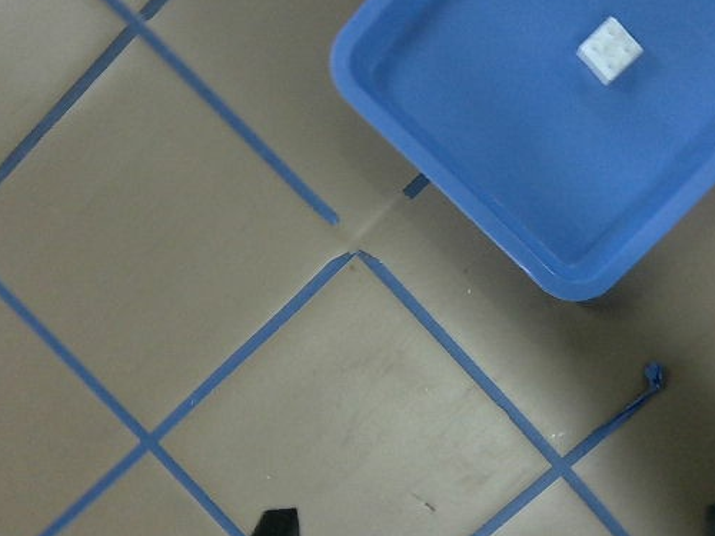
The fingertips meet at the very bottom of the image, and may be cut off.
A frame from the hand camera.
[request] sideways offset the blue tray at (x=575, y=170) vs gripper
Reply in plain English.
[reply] 74 millimetres right, more or less.
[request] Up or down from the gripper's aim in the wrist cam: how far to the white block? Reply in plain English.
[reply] Around 182 millimetres up, I think.
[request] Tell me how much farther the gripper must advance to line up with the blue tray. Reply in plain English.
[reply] About 324 millimetres along the axis.
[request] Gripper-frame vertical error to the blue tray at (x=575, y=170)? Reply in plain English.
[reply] Move the gripper 100 millimetres up.
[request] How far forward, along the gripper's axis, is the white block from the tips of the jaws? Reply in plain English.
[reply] Around 315 millimetres to go.
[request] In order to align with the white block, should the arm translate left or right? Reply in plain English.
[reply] Right for the white block.
